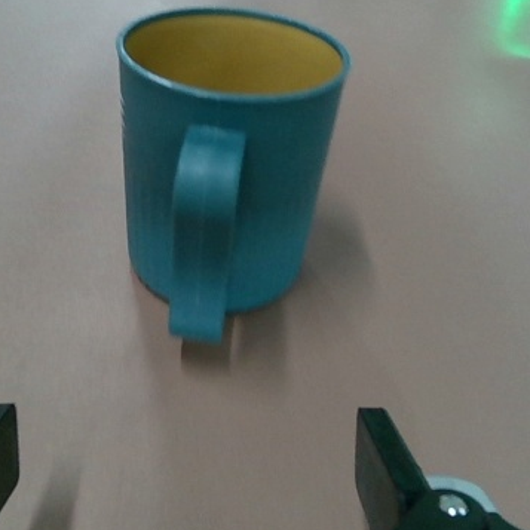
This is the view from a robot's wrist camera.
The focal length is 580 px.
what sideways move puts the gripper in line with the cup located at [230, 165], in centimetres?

1.2 cm to the right

